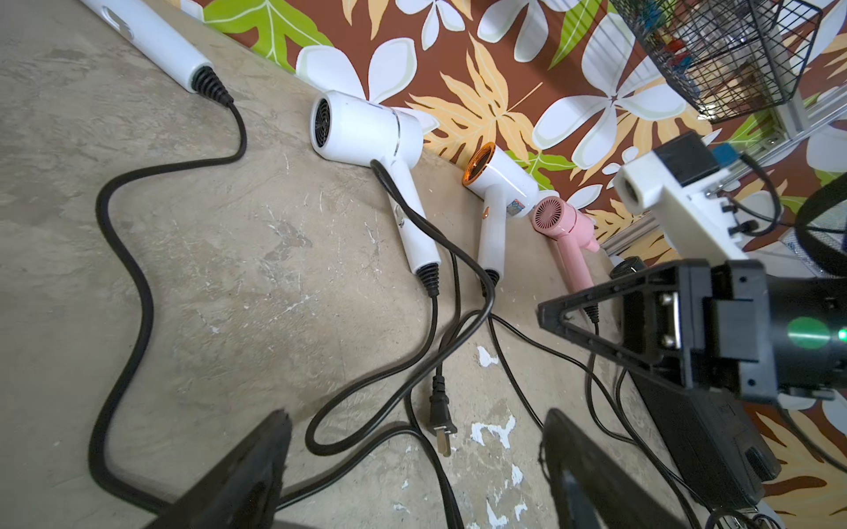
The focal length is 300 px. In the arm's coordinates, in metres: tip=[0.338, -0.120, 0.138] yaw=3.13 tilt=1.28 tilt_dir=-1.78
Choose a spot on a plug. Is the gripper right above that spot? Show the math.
Plug: at (440, 414)
Going straight down, the gripper lands at: (301, 484)
Error right in the image ≈ 0.083 m
Error up in the image ≈ 0.044 m
Image right, in the arm's axes = (cos(yaw), sin(yaw)) = (cos(3.13), sin(3.13)) = (-1.000, 0.012)
Image up, in the arm's axes = (-sin(yaw), cos(yaw)) = (-0.012, -1.000)
Move = error right × image right + error up × image up = 0.083 × (-1.000, 0.012) + 0.044 × (-0.012, -1.000) = (-0.084, -0.043) m
New position = tip + move = (0.338, -0.120) + (-0.084, -0.043) = (0.254, -0.163) m
Distance to move = √((-0.084)² + (-0.043)²) = 0.094 m
Lined up (within 0.02 m)? 0.094 ≥ 0.02, so no
